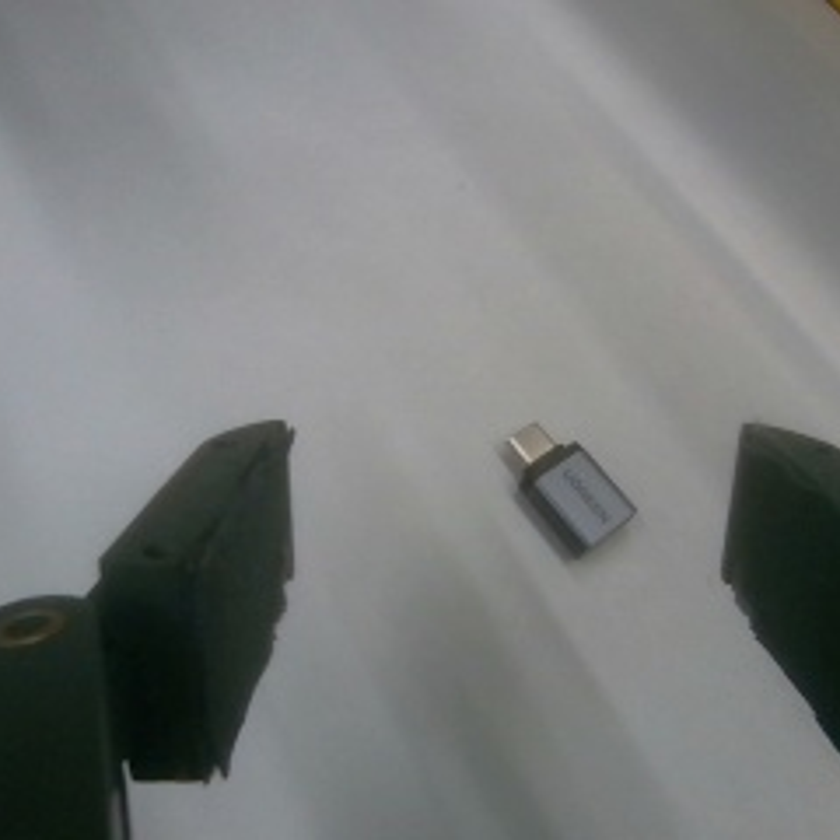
What does the adapter measure across? (in millimeters) -> 14
What length does the adapter have? (in millimeters) -> 26
At what distance from the camera does the adapter appear? (in millimeters) -> 144
